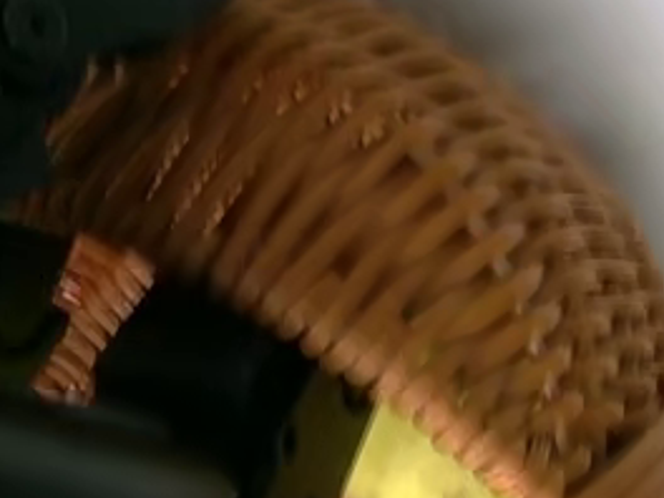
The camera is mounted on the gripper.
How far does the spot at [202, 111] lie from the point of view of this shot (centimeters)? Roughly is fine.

15 cm.

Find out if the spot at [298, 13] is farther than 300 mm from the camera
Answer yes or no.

No.

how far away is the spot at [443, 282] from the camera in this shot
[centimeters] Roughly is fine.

It's roughly 15 cm from the lens.

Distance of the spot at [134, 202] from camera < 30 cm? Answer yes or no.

Yes.

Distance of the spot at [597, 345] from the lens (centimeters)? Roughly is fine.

Close to 16 cm.

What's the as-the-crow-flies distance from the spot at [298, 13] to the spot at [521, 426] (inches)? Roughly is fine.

They're about 3 in apart.

